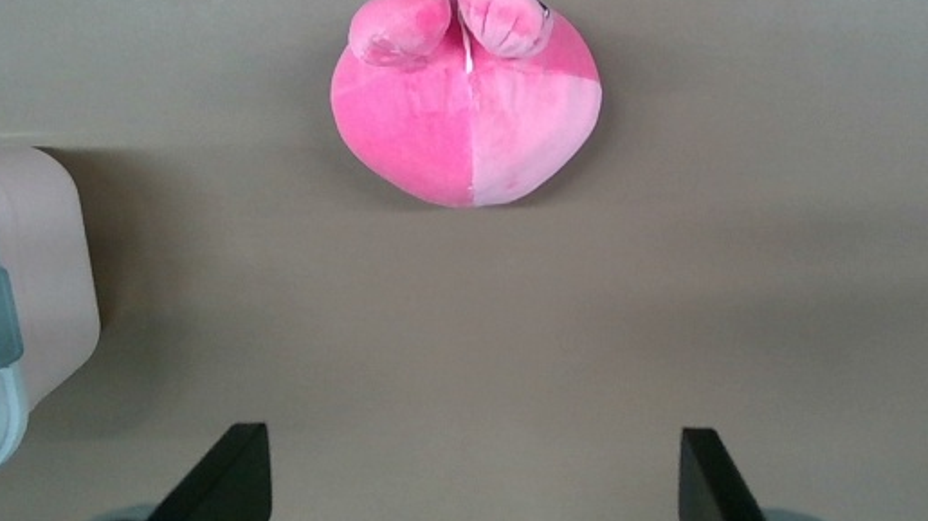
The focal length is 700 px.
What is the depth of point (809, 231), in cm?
58.4
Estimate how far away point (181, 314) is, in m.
0.597
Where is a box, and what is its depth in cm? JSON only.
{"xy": [11, 316], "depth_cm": 44.2}
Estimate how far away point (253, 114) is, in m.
0.565
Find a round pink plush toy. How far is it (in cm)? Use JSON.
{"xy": [467, 109], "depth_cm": 41.7}
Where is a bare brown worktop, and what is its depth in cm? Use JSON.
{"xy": [847, 27], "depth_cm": 55.3}
